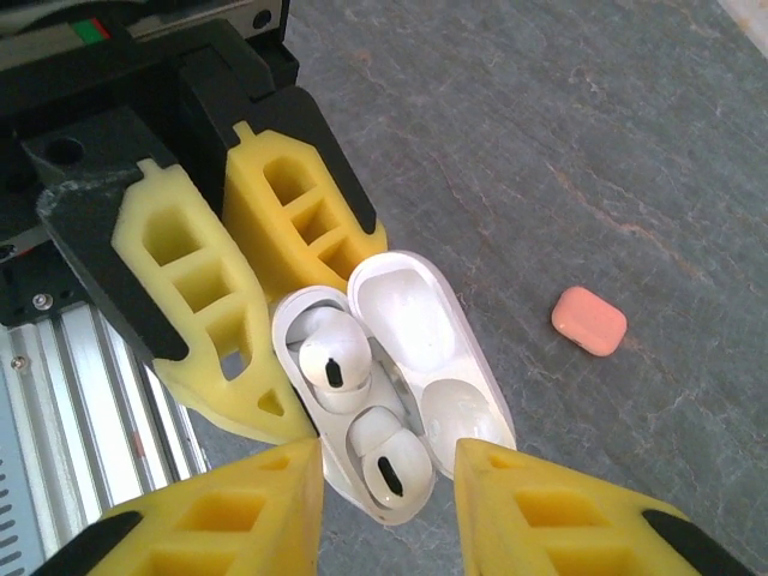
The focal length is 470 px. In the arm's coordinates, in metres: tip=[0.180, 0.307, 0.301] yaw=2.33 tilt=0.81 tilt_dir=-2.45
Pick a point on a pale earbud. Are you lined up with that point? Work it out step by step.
Pale earbud: pixel (399, 473)
Spot straight below the gripper: (385, 460)
Error right in the picture ≈ 0.003 m
Error up in the picture ≈ -0.003 m
Picture right, in the arm's axes = (cos(yaw), sin(yaw)) = (cos(2.33), sin(2.33)) = (-0.688, 0.725)
Picture up, in the arm's axes = (-sin(yaw), cos(yaw)) = (-0.725, -0.688)
Move = error right × picture right + error up × picture up = 0.003 × (-0.688, 0.725) + (-0.003) × (-0.725, -0.688) = (0.000, 0.004) m
Goal = tip + move = (0.180, 0.307) + (0.000, 0.004) = (0.180, 0.311) m
Length of the move = √(0.000² + 0.004²) = 0.004 m
Lined up (within 0.02 m)? 0.004 < 0.02, so yes
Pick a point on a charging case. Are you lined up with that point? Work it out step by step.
Charging case: pixel (433, 378)
Spot straight below the gripper: (385, 460)
Error right in the picture ≈ 0.009 m
Error up in the picture ≈ 0.017 m
Picture right, in the arm's axes = (cos(yaw), sin(yaw)) = (cos(2.33), sin(2.33)) = (-0.688, 0.725)
Picture up, in the arm's axes = (-sin(yaw), cos(yaw)) = (-0.725, -0.688)
Move = error right × picture right + error up × picture up = 0.009 × (-0.688, 0.725) + 0.017 × (-0.725, -0.688) = (-0.019, -0.005) m
Goal = tip + move = (0.180, 0.307) + (-0.019, -0.005) = (0.161, 0.302) m
Length of the move = √((-0.019)² + (-0.005)²) = 0.01965 m
Lined up (within 0.02 m)? 0.01965 < 0.02, so yes
